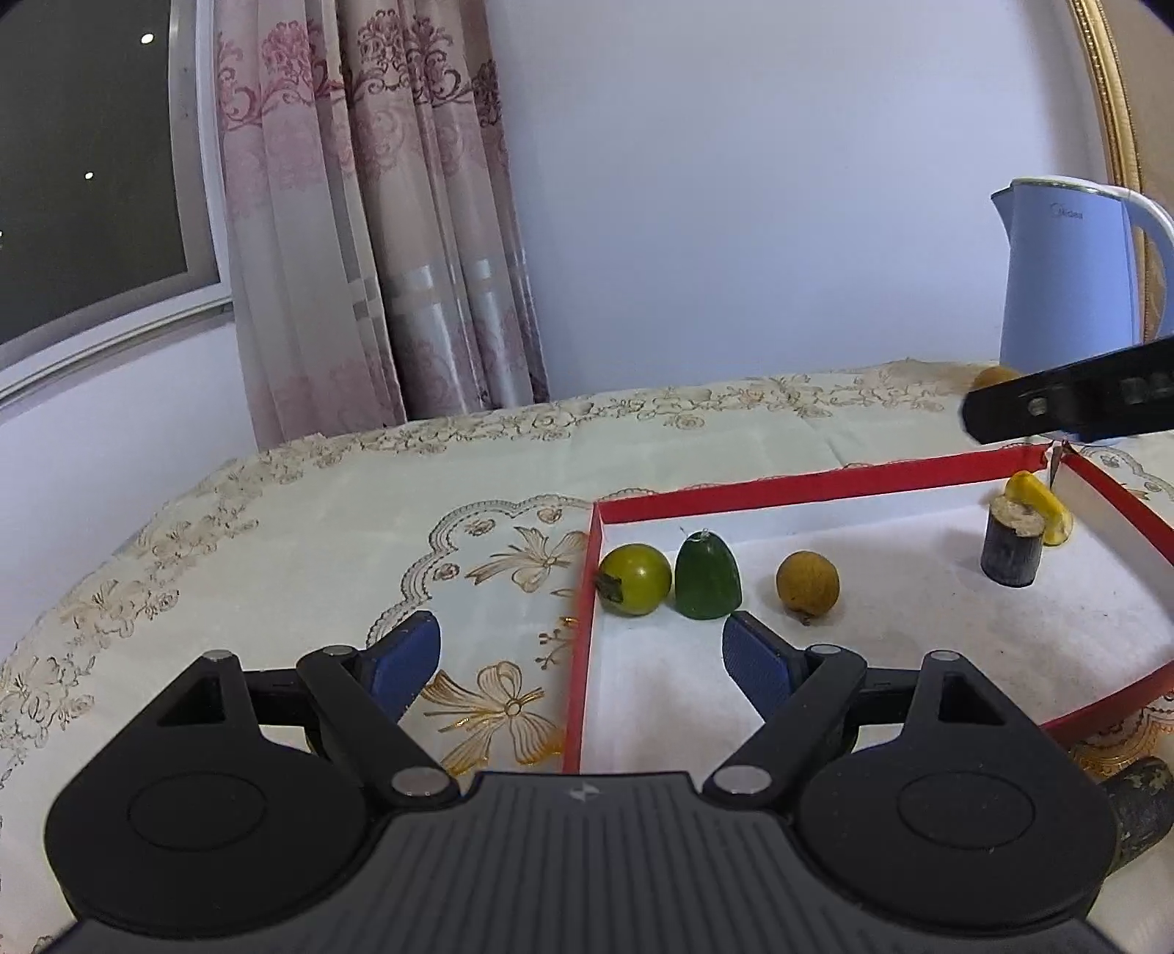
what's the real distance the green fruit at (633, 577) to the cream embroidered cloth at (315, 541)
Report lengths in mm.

~267 millimeters

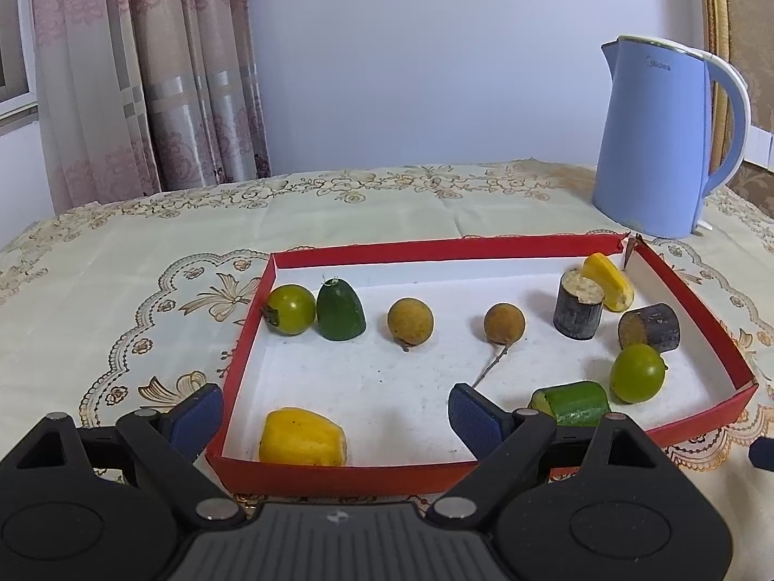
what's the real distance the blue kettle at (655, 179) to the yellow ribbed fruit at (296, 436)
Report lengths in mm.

~464 millimeters

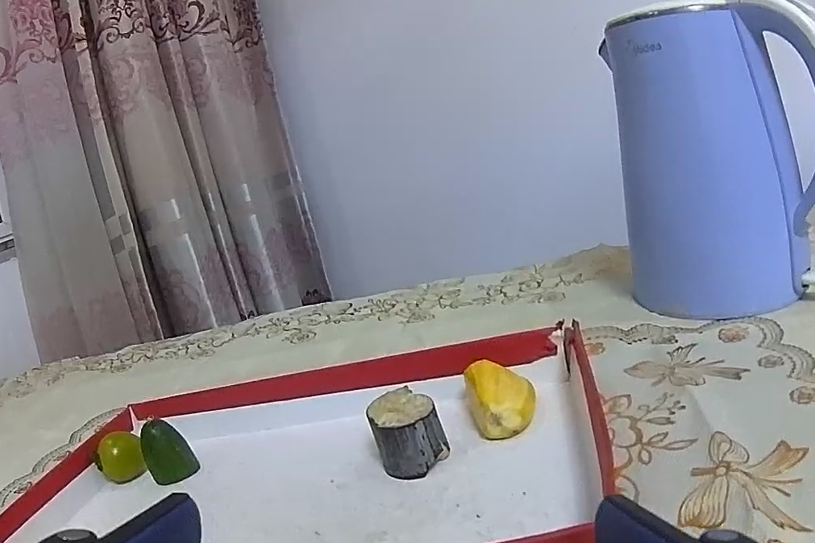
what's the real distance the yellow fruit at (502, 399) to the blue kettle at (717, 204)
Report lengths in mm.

~225 millimeters

